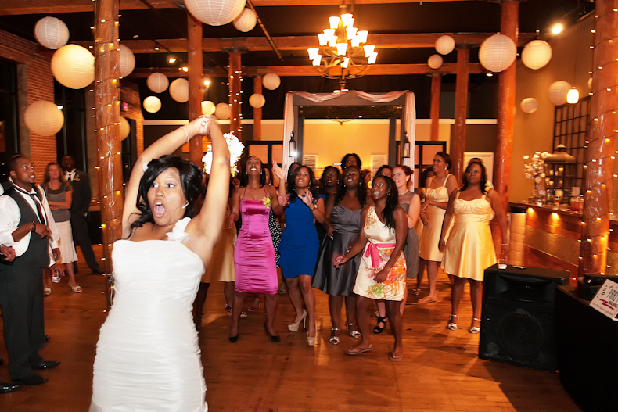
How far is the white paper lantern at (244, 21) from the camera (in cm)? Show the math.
Opposite edges: (253, 11), (238, 30)
Actual size ≈ 30.0 cm
Apparent size = √((253 - 238)² + (30 - 11)²) = 24 px
Focal length ≈ 490 px
Distance from the camera = focal length · actual size / apparent size = 490 · 30.0 / 24 = 612.5 cm
